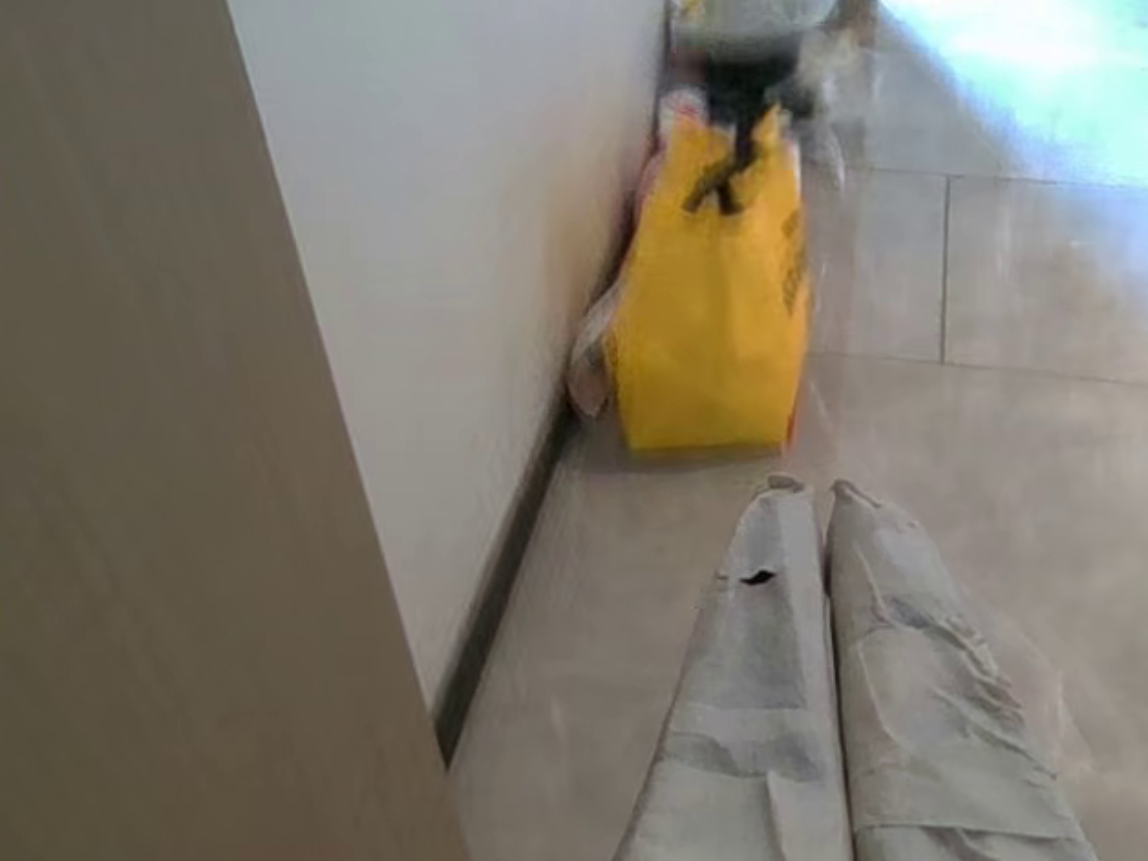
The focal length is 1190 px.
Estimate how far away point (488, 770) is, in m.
0.907
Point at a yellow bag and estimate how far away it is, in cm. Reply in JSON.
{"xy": [710, 324], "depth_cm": 102.5}
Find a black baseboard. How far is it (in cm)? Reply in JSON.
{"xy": [465, 671], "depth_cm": 94.1}
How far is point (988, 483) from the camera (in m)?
1.130
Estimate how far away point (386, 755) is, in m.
0.343
